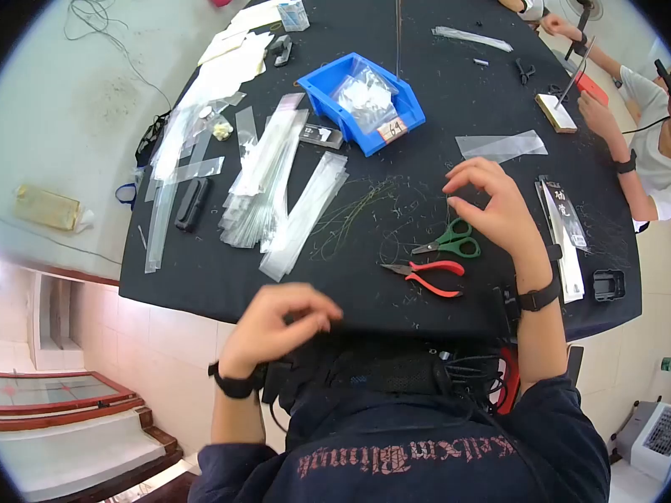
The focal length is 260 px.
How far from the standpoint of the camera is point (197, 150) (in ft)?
1.533

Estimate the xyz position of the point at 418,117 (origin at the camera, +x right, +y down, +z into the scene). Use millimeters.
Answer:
(129, -216, 357)

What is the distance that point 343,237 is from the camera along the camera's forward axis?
1.214 ft

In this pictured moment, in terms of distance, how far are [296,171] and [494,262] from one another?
0.340m

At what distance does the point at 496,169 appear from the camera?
0.261 meters

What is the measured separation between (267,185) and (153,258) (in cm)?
28.2

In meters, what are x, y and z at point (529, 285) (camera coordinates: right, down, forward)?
(0.230, 0.037, 0.241)

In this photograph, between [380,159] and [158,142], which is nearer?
[380,159]

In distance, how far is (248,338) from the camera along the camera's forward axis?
25.6cm

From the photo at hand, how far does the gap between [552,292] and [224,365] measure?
410mm

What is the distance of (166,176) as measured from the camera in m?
0.463

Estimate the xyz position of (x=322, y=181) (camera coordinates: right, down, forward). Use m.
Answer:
(-0.021, -0.110, 0.397)

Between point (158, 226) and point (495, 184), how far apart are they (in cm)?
57.8

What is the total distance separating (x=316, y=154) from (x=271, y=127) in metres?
0.116

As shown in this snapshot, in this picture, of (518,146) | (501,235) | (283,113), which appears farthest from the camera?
(283,113)

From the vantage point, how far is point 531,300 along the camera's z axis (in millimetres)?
242

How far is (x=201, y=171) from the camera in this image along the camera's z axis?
449 millimetres

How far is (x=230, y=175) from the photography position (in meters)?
0.437

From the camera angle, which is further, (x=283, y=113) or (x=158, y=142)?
(x=158, y=142)

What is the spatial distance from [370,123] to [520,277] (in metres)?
0.313

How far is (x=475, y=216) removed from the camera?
0.872 ft

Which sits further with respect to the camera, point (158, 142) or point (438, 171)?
point (158, 142)

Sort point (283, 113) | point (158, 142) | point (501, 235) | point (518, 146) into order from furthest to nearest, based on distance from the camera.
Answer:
point (158, 142)
point (283, 113)
point (518, 146)
point (501, 235)
